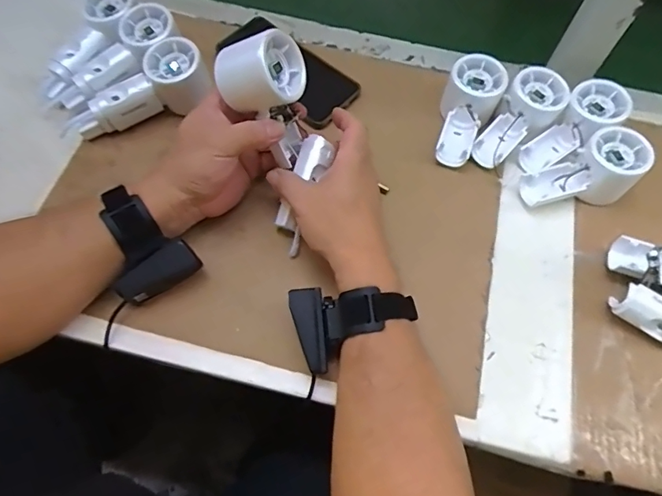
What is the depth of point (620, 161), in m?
0.431
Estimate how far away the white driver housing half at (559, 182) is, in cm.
46.0
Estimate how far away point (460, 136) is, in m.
0.475
